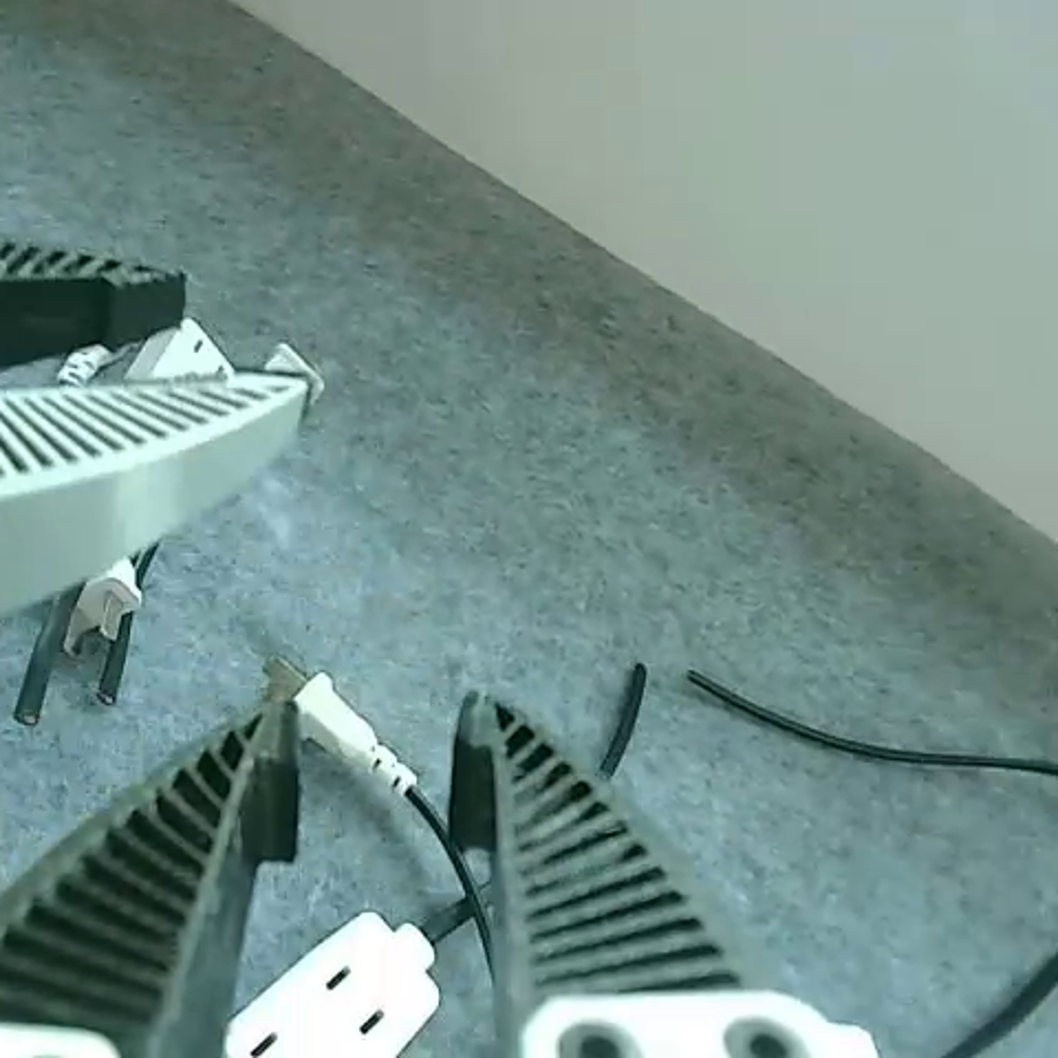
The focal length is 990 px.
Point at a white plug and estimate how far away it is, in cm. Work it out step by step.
Pixel: (331, 721)
Opposite edges: (303, 691), (388, 788)
Apparent size = sqrt((388 - 303)^2 + (788 - 691)^2) = 129 px
True size ≈ 3.6 cm
Depth = focal length * true size / apparent size = 990 * 3.6 / 129 = 27.6 cm
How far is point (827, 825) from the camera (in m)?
0.307
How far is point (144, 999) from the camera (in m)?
0.082
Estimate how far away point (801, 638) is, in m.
0.355
